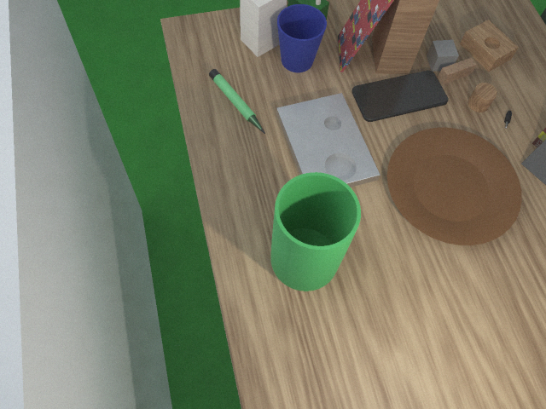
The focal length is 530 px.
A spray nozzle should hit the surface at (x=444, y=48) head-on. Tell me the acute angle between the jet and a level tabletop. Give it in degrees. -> 90
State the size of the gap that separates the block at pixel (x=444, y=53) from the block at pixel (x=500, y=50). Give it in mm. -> 39
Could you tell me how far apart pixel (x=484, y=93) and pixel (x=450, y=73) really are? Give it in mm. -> 66
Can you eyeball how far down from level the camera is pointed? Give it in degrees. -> 63
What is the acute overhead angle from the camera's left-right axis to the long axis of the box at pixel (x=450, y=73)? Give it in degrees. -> 25
